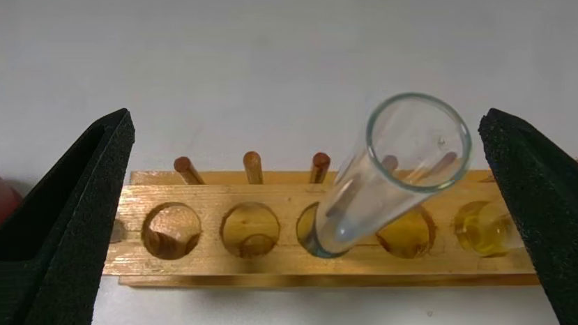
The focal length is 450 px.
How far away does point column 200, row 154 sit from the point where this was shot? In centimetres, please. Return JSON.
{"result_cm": 27.8}
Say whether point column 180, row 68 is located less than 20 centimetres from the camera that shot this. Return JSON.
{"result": false}
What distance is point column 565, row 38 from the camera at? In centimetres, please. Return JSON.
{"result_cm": 30.9}
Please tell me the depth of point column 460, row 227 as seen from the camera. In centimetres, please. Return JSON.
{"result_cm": 17.8}
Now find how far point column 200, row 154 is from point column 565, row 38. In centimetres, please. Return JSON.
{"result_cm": 26.0}
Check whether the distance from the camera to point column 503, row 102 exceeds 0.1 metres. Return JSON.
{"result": true}
